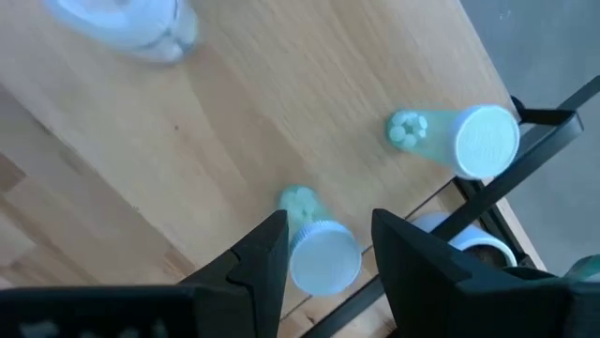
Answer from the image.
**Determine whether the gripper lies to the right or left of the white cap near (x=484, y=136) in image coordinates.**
left

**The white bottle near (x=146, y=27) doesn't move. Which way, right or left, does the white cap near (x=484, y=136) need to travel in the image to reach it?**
left

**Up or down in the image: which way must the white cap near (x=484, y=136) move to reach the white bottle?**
up

